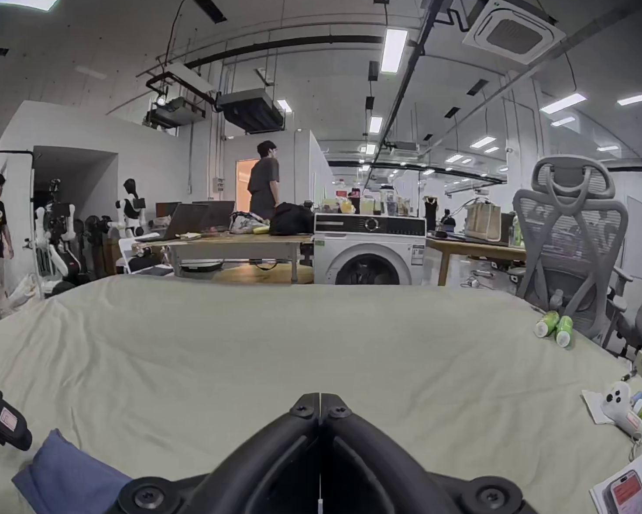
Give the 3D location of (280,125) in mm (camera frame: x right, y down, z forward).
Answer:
(-995, -3319, 5686)

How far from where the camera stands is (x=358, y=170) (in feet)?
24.13

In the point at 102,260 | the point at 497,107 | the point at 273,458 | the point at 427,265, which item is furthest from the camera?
the point at 497,107

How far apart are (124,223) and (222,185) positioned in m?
3.36

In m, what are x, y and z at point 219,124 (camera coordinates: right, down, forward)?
(-2.586, -3.508, 5.575)

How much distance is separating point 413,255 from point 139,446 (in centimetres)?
128.9

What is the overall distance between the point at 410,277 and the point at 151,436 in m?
1.27

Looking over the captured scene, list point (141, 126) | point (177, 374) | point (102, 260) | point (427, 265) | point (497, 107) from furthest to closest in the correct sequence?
point (497, 107), point (141, 126), point (102, 260), point (427, 265), point (177, 374)

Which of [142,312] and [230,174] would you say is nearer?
[142,312]

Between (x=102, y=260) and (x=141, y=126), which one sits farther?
(x=141, y=126)

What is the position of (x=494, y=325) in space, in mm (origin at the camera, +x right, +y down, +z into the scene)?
(473, 171, 549)

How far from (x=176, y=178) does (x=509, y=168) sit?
322.20 inches

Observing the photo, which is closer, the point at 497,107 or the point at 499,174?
the point at 497,107

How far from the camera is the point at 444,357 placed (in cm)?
41.0

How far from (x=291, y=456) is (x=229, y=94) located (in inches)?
233.29

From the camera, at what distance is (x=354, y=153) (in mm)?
7417

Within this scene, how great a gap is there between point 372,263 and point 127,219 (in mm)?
3561

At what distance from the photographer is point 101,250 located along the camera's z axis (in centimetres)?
333.6

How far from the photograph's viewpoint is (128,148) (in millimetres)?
3716

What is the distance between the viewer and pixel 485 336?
1.602 feet

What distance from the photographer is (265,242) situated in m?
1.10

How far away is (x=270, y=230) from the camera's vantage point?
4.178 feet

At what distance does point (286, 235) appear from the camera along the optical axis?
4.022 ft
